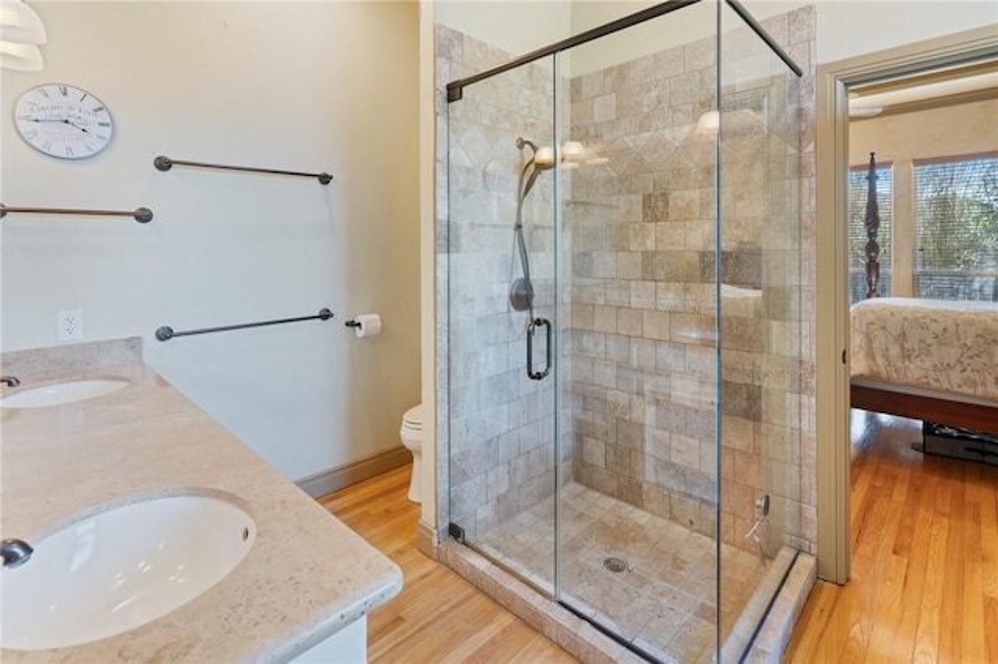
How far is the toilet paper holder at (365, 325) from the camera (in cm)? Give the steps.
Opposite edges: (345, 325), (381, 319)
Real size ≈ 20.0 cm
Size in the image = √((381 − 345)² + (325 − 319)²) = 36 px
Focal length ≈ 510 px
Distance from the camera = focal length × real size / size in the image = 510 × 20.0 / 36 = 283.3 cm
